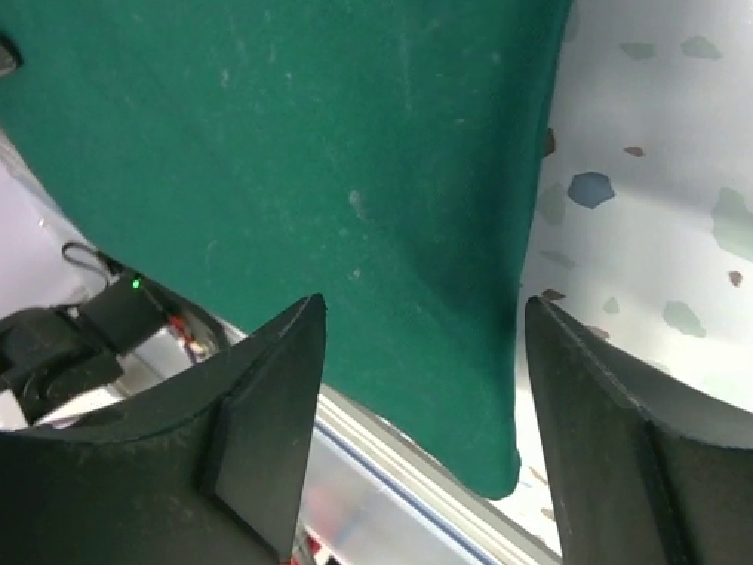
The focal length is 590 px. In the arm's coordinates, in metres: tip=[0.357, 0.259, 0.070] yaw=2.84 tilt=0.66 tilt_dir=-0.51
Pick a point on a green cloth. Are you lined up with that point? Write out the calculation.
Green cloth: at (277, 95)
Going straight down, the gripper lands at: (441, 290)
Offset right in the image ~ -0.054 m
Offset up in the image ~ 0.040 m
Image right, in the arm's axes = (cos(yaw), sin(yaw)) = (cos(2.84), sin(2.84)) = (-0.955, 0.297)
Image up, in the arm's axes = (-sin(yaw), cos(yaw)) = (-0.297, -0.955)
Move = offset right * image right + offset up * image up = -0.054 * (-0.955, 0.297) + 0.040 * (-0.297, -0.955) = (0.040, -0.054) m
New position = tip + move = (0.357, 0.259) + (0.040, -0.054) = (0.397, 0.205) m
Distance to move = sqrt(0.040**2 + (-0.054)**2) = 0.067 m
Lined up (within 0.02 m)? 0.067 >= 0.02, so no
